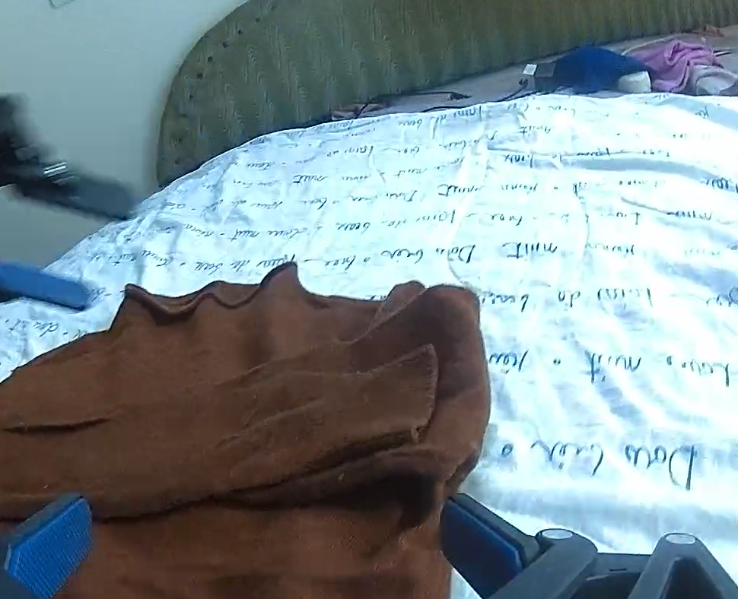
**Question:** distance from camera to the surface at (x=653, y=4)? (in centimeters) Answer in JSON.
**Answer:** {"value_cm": 149.3}

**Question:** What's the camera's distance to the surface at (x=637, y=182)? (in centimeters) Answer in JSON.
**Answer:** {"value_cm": 47.7}

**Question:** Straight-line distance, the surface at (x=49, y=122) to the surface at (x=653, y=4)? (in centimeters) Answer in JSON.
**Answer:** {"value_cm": 178.7}

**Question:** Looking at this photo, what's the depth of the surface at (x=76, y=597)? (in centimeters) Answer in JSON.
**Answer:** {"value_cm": 19.8}

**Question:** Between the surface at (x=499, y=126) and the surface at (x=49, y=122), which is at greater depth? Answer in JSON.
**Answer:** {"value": "surface at (x=49, y=122)"}

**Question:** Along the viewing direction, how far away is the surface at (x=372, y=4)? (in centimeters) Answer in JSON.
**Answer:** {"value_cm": 123.4}

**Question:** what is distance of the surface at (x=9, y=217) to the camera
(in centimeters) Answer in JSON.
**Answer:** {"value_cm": 114.6}

